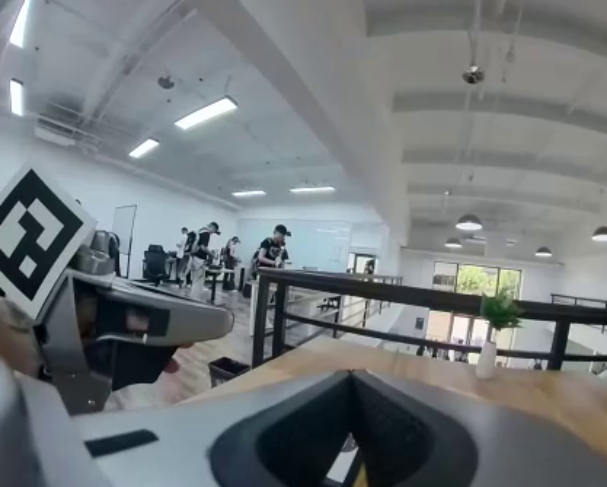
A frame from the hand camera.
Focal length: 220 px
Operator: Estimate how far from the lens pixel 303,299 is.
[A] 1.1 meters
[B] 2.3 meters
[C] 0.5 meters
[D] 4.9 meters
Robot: B
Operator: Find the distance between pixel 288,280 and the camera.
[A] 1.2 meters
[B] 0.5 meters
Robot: A
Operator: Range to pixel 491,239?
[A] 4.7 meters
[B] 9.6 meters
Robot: A
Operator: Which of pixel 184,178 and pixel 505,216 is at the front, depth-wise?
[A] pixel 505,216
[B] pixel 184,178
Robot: A
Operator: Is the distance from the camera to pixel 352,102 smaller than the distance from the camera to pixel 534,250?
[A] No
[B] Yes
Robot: B
